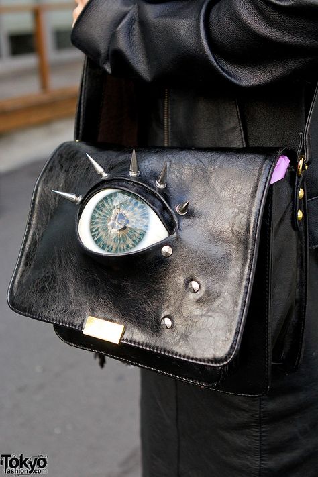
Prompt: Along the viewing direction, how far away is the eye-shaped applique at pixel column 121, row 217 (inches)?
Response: The camera is 32.6 inches from the eye-shaped applique at pixel column 121, row 217.

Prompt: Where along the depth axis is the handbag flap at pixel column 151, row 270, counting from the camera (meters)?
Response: Maybe 0.819 meters.

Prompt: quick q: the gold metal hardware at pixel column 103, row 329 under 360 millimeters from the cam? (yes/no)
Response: No.

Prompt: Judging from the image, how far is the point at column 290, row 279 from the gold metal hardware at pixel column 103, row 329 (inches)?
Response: Just about 7.5 inches.

